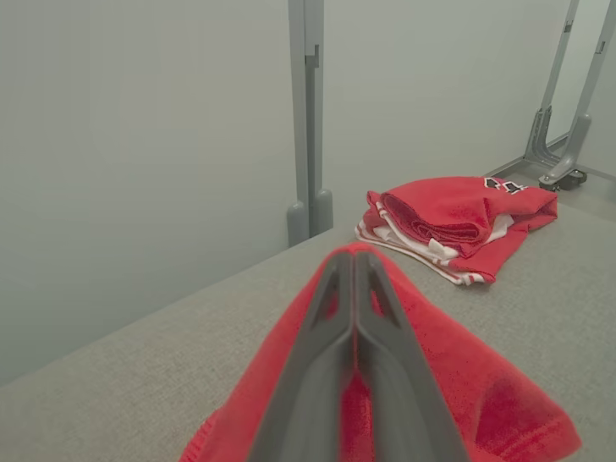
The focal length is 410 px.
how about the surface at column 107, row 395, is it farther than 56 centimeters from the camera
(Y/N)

N

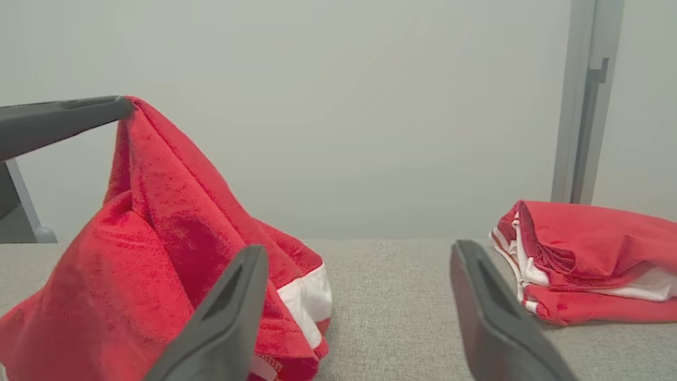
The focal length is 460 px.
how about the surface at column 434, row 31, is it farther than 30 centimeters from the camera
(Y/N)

Y

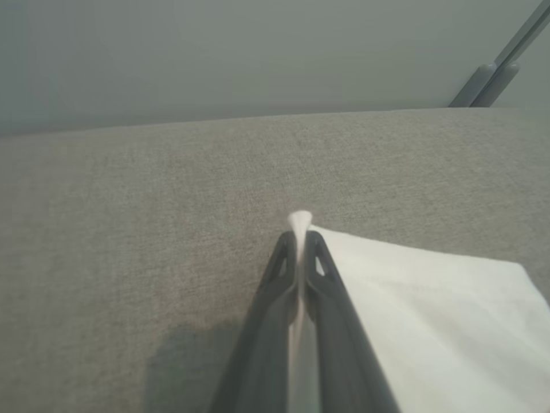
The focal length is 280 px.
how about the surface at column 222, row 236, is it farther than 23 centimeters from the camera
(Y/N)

N

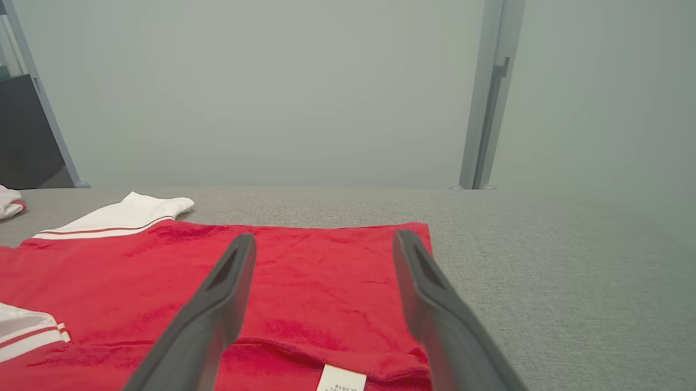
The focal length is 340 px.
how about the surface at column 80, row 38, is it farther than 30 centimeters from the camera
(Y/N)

Y

